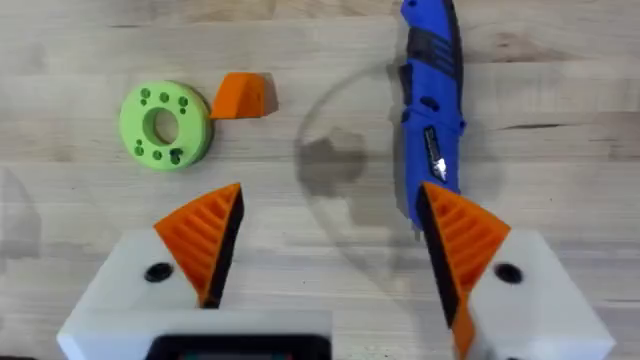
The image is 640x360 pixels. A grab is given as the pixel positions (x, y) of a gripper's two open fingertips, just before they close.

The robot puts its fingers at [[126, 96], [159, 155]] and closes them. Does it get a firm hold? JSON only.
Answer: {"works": false, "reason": "finger_hits_object"}

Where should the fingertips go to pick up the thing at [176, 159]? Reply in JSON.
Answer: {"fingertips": [[161, 72], [169, 122]]}

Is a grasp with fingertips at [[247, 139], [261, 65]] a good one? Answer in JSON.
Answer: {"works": false, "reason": "slips"}

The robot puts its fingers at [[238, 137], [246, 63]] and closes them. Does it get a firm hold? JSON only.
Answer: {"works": true}

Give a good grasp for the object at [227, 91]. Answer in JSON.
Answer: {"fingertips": [[228, 143], [238, 54]]}

